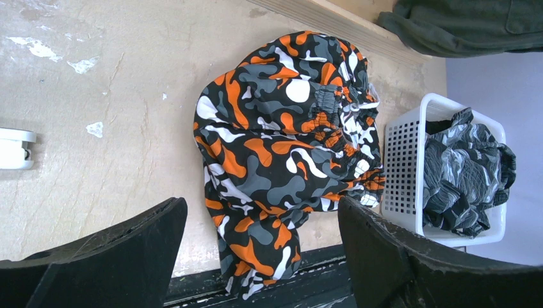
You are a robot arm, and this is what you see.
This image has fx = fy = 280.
<question>How far back is pixel (102, 225) relative to pixel (136, 281), as seen by the camera (inches)?</question>
<answer>8.2 inches</answer>
<question>Looking at this photo, what's the depth of pixel (22, 86) (inches)?</question>
<answer>10.6 inches</answer>
<question>ok so pixel (433, 103) and pixel (457, 94), which one is further away from the camera in this shot</question>
<answer>pixel (457, 94)</answer>
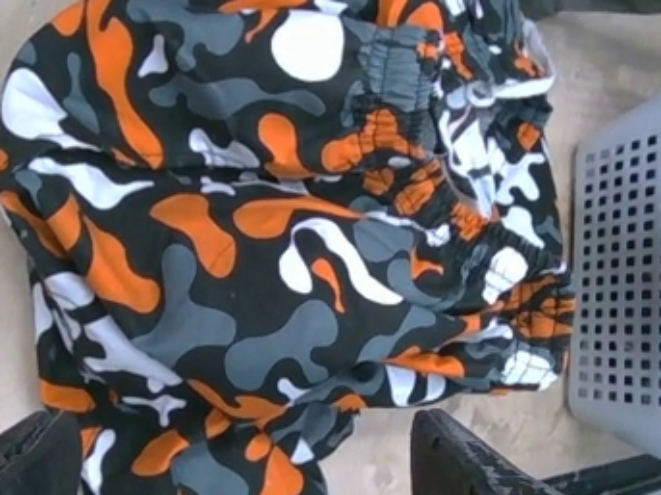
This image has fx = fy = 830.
<question>How far back is pixel (596, 301) relative to pixel (31, 388), as seen by the camera (inches)?</question>
<answer>7.5 inches</answer>
<question>Looking at this photo, what's the depth of pixel (251, 70) (inches)?</question>
<answer>12.9 inches</answer>
<question>ok so pixel (324, 359) and pixel (149, 78), which one is further away from the camera in this shot</question>
<answer>pixel (149, 78)</answer>
